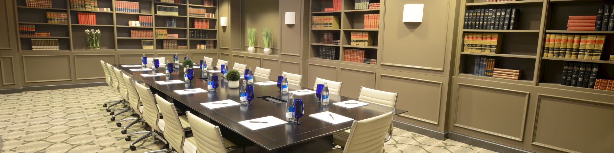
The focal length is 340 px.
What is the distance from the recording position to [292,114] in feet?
7.57

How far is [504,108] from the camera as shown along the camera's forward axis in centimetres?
376

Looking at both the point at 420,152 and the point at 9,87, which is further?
the point at 9,87

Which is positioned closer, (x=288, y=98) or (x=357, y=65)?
(x=288, y=98)

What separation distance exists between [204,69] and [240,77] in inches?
62.7

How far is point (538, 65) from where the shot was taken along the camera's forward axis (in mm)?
3469

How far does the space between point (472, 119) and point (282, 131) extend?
9.50 feet

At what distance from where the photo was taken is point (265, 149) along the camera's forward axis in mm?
2432

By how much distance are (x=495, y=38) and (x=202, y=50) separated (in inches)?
272

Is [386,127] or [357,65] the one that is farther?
[357,65]

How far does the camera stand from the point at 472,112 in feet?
13.3

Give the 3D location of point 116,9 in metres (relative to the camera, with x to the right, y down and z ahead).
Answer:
(-4.17, -1.46, 7.47)

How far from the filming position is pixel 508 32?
3.92m

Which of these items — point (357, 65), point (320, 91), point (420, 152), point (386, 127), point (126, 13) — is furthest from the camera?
point (126, 13)

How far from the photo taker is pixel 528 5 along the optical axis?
374 cm

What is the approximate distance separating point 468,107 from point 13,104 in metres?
6.90

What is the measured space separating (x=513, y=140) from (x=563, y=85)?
76 centimetres

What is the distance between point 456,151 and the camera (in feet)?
12.5

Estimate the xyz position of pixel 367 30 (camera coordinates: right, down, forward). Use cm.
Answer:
(93, -71, 523)

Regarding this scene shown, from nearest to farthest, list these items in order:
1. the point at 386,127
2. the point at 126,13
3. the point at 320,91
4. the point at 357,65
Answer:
the point at 386,127
the point at 320,91
the point at 357,65
the point at 126,13

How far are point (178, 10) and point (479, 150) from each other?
7236 millimetres

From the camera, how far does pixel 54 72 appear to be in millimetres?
6973

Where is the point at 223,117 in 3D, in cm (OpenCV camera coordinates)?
(-58, 29, 239)
